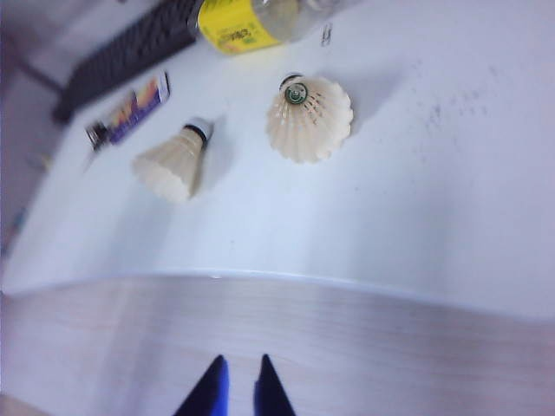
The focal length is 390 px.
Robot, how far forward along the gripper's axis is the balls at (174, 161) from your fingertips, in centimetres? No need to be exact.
Approx. 26 cm
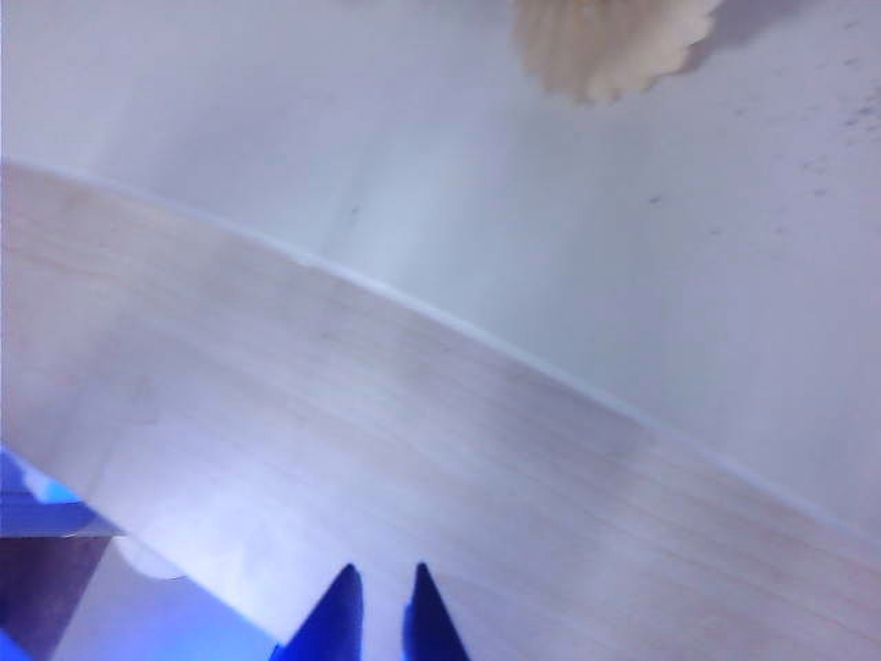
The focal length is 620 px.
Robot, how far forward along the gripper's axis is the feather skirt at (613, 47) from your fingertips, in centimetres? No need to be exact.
Approx. 18 cm
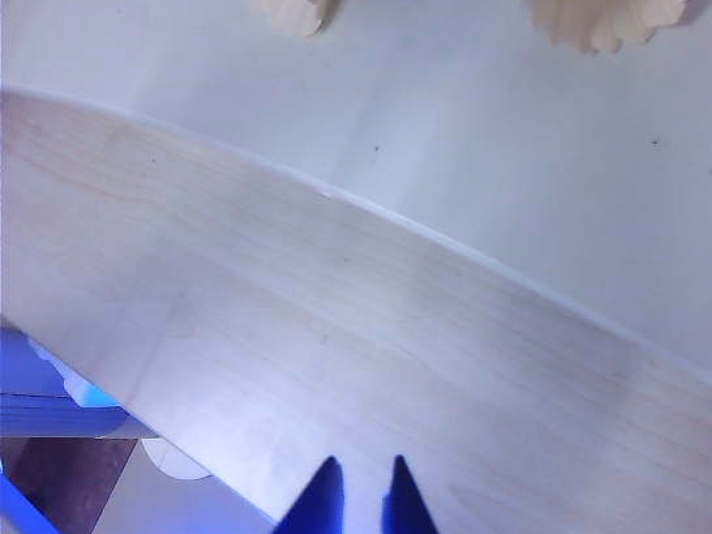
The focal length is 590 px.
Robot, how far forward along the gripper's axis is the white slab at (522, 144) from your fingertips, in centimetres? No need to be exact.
Approx. 15 cm
